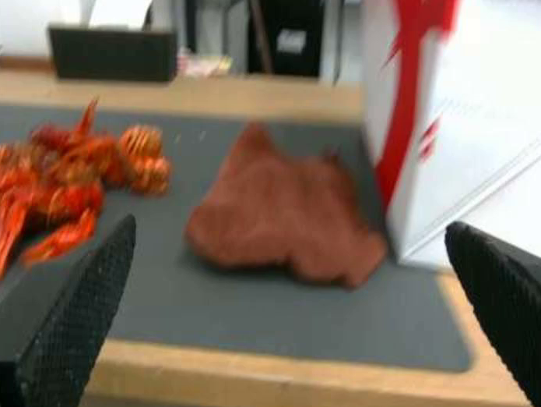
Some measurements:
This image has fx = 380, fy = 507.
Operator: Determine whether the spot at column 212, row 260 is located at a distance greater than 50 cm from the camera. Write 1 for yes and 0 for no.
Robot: 0
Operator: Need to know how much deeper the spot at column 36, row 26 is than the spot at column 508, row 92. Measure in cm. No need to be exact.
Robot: Estimated 55 cm.
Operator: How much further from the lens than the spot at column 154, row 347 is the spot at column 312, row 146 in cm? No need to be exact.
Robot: The spot at column 312, row 146 sits 29 cm further back.
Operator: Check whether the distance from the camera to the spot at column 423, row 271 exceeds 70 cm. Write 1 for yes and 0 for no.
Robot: 0
